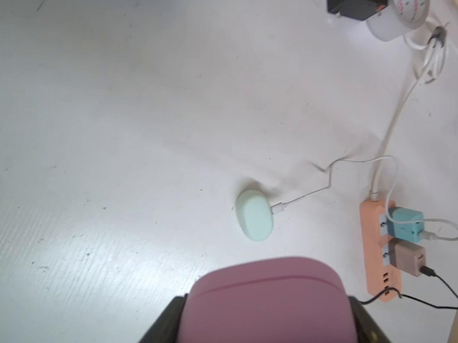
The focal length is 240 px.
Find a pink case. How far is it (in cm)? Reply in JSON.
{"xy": [267, 331], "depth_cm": 6.7}
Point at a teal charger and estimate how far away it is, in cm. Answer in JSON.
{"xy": [406, 231], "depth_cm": 35.8}
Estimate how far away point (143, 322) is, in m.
0.263
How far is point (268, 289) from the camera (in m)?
0.073
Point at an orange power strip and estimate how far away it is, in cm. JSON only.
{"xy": [382, 273], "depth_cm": 39.0}
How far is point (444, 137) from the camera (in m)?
0.492
